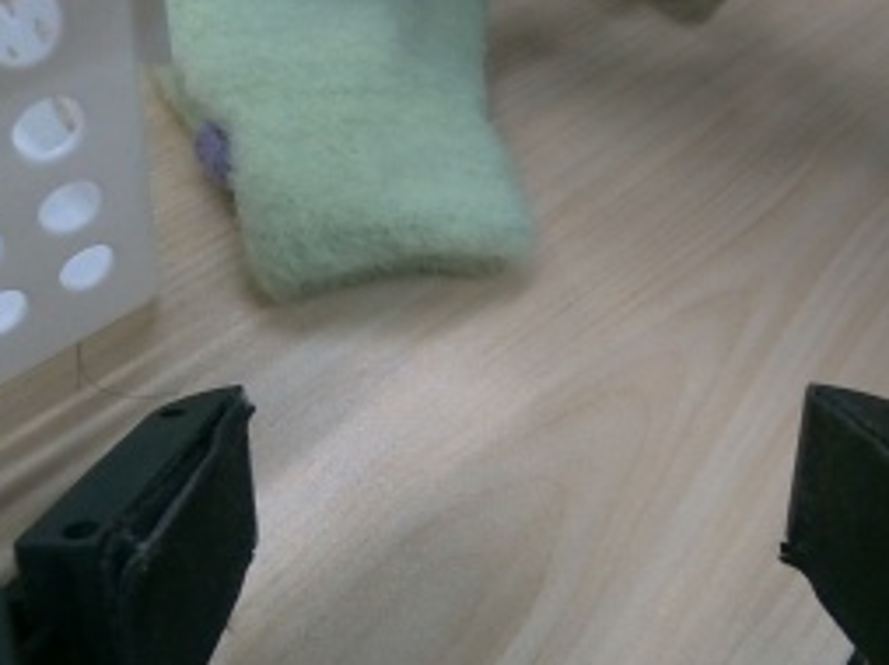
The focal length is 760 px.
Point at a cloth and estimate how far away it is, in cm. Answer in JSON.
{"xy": [355, 120], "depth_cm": 15.7}
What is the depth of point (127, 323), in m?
0.144
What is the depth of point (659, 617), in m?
0.140
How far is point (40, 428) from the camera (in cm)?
13.0
